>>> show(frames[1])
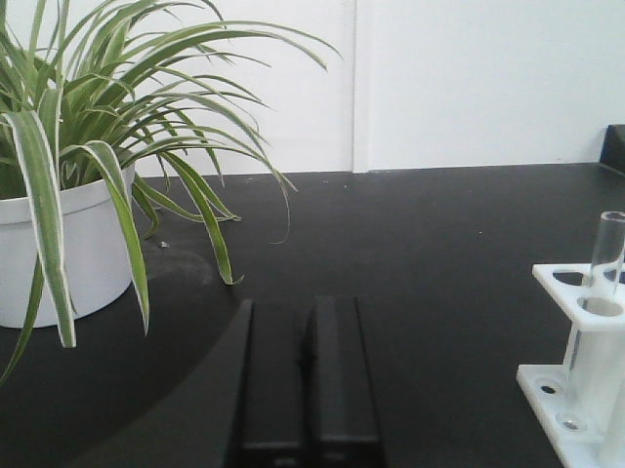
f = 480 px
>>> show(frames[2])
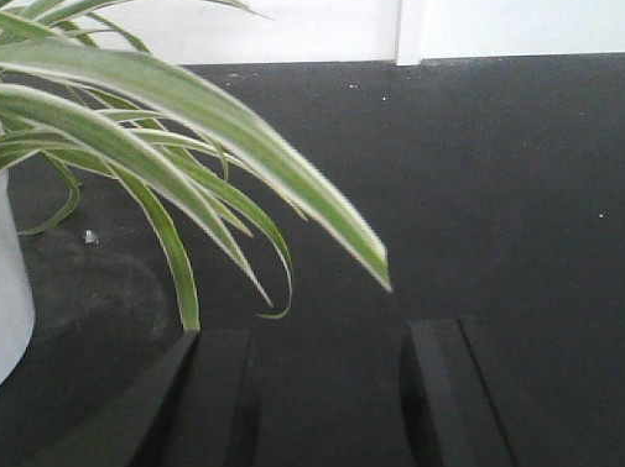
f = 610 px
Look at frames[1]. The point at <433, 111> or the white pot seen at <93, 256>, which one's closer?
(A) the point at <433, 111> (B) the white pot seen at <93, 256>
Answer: B
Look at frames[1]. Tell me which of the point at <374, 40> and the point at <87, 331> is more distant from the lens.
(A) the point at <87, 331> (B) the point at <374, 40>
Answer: B
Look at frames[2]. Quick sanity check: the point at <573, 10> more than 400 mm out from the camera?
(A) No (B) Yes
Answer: B
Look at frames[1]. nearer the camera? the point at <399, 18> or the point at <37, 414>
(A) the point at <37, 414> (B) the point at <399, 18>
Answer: A
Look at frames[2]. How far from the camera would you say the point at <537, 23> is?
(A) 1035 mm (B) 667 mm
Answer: B
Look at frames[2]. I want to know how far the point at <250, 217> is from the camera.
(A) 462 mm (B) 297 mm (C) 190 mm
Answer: B
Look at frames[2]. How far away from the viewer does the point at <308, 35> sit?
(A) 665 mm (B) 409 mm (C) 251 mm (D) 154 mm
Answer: A
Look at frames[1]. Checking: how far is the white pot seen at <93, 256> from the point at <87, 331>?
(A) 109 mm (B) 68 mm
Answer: B
